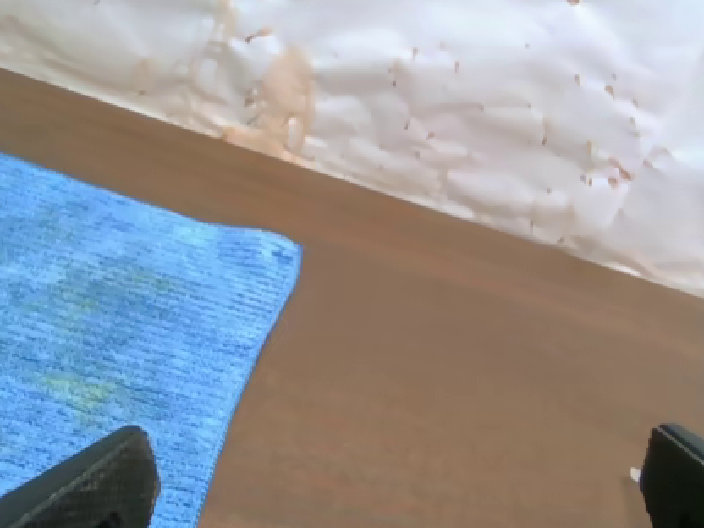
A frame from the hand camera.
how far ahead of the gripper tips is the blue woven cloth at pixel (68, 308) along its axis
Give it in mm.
191mm.
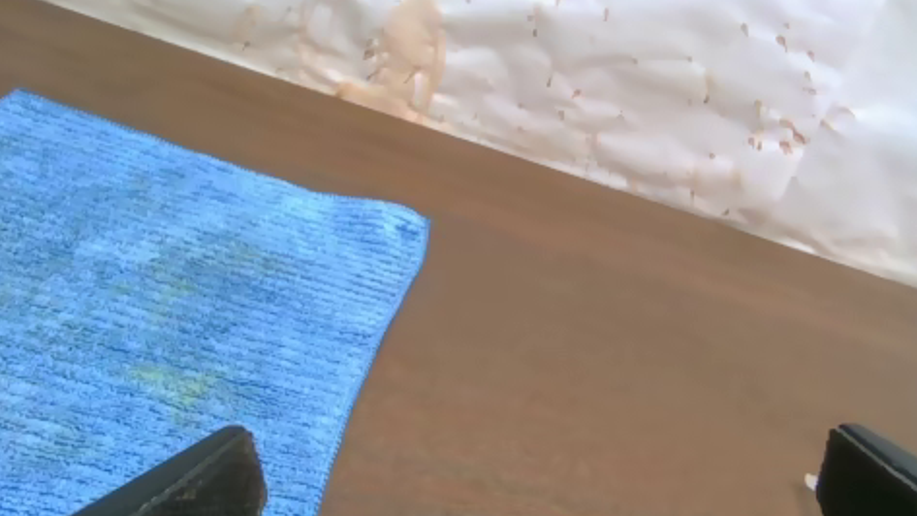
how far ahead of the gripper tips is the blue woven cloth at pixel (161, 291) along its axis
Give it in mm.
191mm.
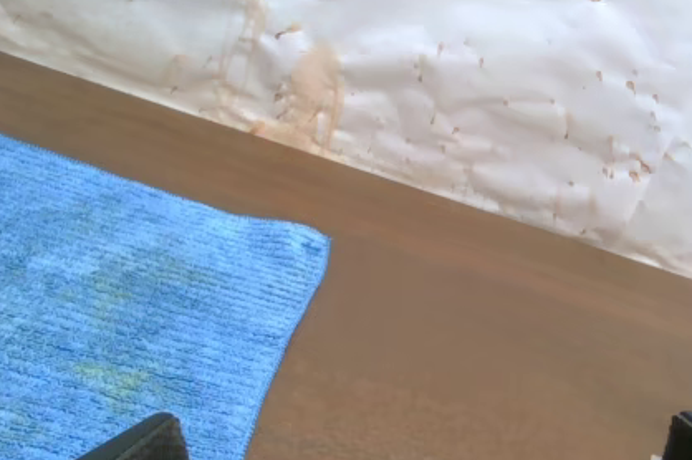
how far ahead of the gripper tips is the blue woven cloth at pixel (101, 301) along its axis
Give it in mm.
190mm.
